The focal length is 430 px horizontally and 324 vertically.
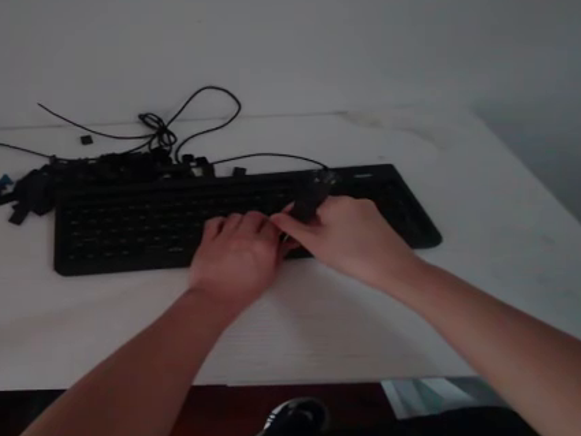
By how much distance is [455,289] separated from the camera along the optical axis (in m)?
0.373

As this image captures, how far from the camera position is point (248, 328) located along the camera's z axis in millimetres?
449

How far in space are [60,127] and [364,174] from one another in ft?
1.355

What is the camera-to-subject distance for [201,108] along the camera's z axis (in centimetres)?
57.5

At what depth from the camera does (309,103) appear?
639mm

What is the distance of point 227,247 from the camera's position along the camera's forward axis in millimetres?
428

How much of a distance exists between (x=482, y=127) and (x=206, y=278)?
1.619 ft

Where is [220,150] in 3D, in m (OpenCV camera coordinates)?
(-0.091, -0.119, 0.568)

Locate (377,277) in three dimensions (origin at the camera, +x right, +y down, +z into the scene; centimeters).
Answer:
(6.0, 5.9, 37.7)

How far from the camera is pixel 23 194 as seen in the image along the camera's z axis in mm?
456

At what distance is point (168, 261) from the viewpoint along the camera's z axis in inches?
17.93

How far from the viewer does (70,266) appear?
418 mm

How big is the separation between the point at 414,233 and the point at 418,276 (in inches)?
6.71

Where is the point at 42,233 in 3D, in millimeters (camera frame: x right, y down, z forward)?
(-278, 29, 437)

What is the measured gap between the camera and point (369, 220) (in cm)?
39.8
